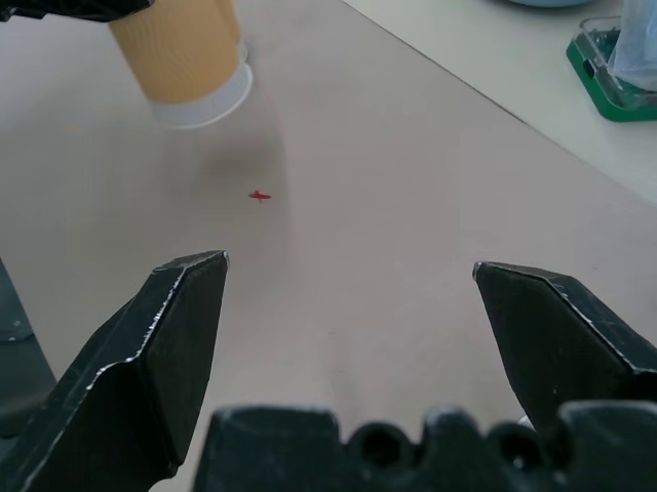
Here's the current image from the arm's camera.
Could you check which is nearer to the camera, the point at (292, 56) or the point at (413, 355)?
The nearer one is the point at (413, 355).

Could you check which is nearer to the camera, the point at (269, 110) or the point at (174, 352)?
The nearer one is the point at (174, 352).

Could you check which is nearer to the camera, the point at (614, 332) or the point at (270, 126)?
The nearer one is the point at (614, 332).

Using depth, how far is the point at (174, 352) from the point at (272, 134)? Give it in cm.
roughly 29.7 centimeters

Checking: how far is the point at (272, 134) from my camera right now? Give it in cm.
That's 34.1 centimeters.

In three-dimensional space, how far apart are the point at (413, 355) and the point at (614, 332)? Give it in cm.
~18.5 centimeters

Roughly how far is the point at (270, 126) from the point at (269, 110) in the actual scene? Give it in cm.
roughly 2.1 centimeters

